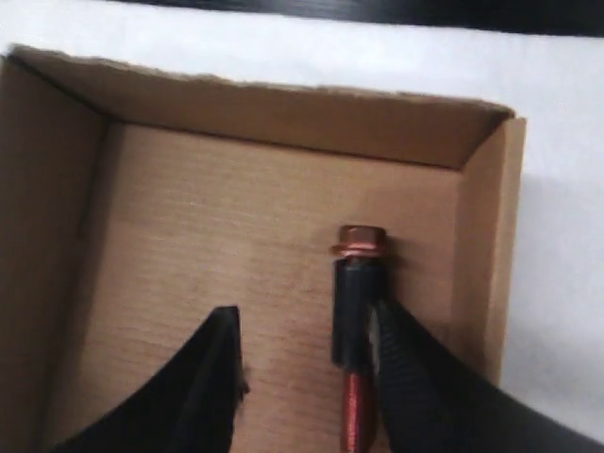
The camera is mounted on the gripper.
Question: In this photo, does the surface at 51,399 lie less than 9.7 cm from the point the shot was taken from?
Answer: nope

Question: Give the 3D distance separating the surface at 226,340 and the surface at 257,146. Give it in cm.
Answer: roughly 9.2 cm

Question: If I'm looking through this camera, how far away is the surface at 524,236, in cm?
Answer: roughly 15.6 cm

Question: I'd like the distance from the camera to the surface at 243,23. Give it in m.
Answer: roughly 0.187 m

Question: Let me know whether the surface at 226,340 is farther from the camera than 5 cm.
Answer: yep

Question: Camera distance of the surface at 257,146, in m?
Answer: roughly 0.178 m

